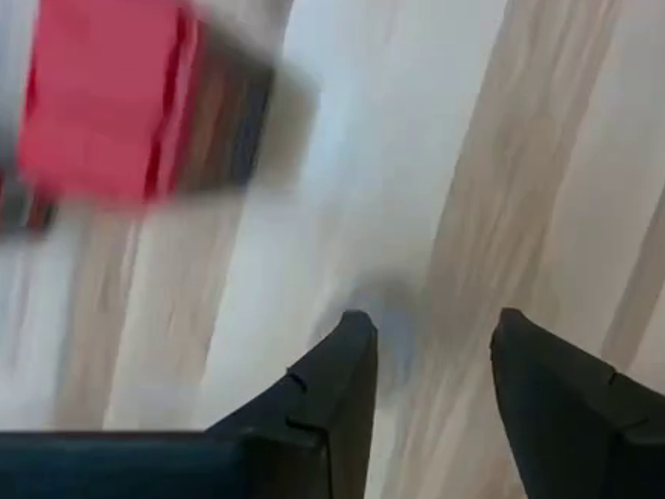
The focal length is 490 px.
Is the distance from the camera to the spot at (490, 238) greater than the distance to the spot at (55, 309)? Return a boolean. False
What is the depth value of the spot at (44, 145)? Use a full sentence. The camera sees the spot at (44, 145) at a depth of 0.150 m.
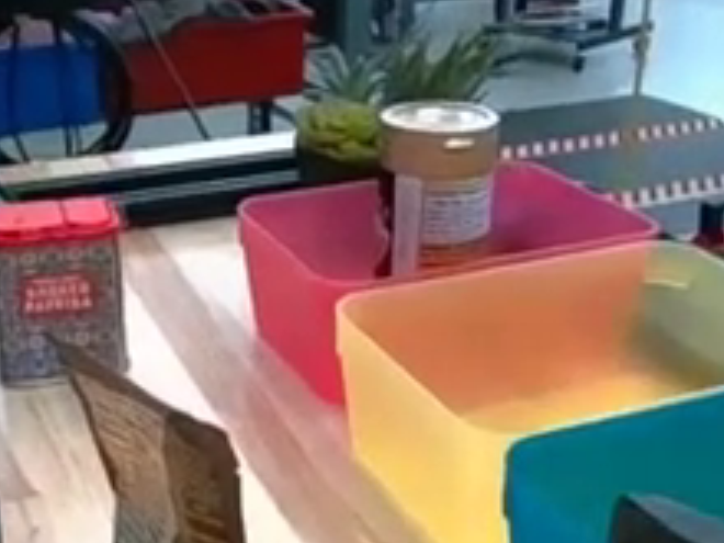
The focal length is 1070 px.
Is the distance from the camera to the spot at (54, 80) greater than the distance to the spot at (4, 185)? Return a boolean. True
What is the depth value of the spot at (60, 478)? Use a full sentence. The camera sees the spot at (60, 478) at a depth of 0.446 m.
